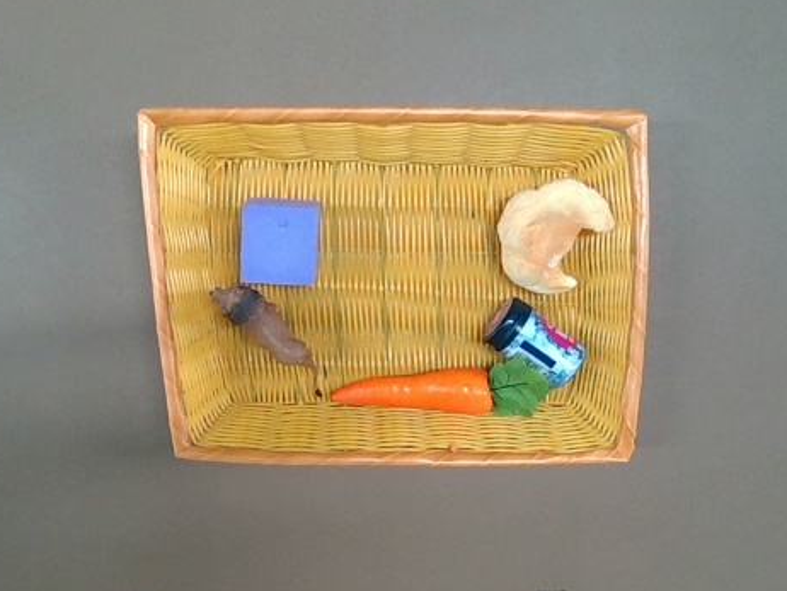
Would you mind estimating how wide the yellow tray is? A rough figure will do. ~39 centimeters
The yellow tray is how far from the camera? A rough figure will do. ~57 centimeters
